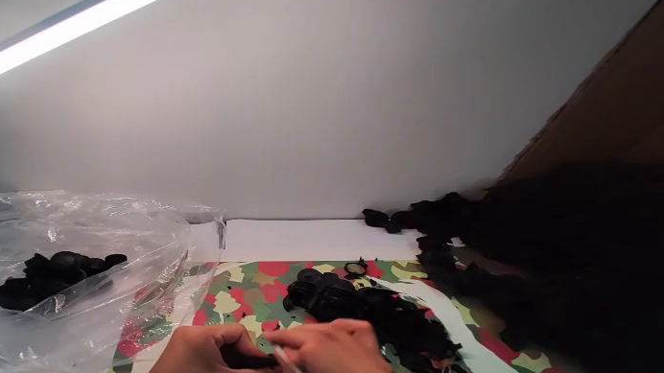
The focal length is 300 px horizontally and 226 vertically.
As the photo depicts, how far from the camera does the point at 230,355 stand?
217 mm

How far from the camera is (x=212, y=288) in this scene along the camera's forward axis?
0.372 metres

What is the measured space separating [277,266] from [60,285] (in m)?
0.311

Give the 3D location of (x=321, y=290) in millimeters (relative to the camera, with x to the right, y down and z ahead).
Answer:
(-11, 175, 379)

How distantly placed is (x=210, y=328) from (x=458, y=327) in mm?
315

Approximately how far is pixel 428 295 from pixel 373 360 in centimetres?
25.5

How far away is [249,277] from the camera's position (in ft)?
1.344

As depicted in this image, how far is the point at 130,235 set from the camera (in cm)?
33.7

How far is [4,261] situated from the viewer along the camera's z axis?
283mm

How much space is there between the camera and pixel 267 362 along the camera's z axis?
0.746 ft

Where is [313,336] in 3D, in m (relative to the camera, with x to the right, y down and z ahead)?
(-0.011, 0.151, 0.219)

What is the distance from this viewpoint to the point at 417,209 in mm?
622

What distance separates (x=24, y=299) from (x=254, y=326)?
298mm

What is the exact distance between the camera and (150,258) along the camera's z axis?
1.118ft

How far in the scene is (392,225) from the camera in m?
0.604

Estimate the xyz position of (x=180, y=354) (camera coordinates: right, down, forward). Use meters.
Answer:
(-0.109, 0.171, 0.186)
